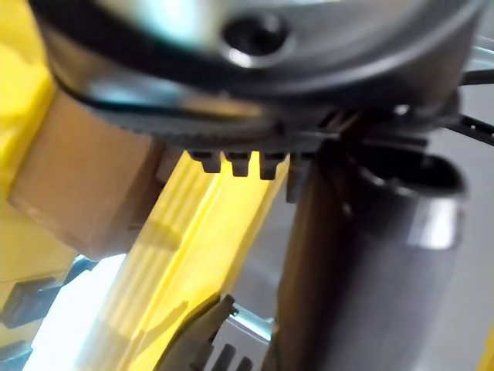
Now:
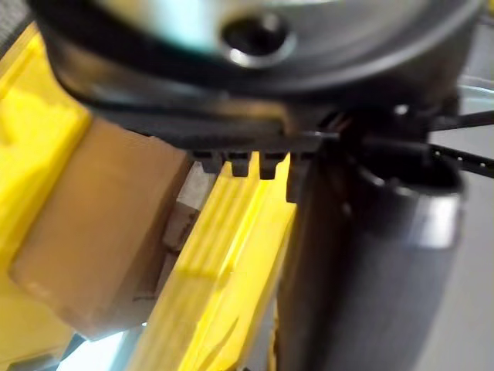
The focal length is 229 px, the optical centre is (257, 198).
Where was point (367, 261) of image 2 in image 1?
on the gripper
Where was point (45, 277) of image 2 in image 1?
[43, 204]
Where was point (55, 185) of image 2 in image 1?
[46, 115]
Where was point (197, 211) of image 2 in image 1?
hidden
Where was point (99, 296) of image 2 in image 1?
[97, 223]
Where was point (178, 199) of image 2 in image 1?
hidden
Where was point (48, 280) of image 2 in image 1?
[46, 207]
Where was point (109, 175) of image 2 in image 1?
hidden
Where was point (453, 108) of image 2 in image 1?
on the gripper
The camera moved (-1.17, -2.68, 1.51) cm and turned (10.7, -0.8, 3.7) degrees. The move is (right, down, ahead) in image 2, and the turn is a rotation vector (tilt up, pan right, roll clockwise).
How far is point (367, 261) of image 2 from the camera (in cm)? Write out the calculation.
Same point in image 1: it moves with the camera, so can't triangulate
Depth by eye ≈ 4.6 cm
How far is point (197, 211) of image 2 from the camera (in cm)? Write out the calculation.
Same point in image 1: hidden, so can't triangulate
Depth by eye ≈ 45.4 cm
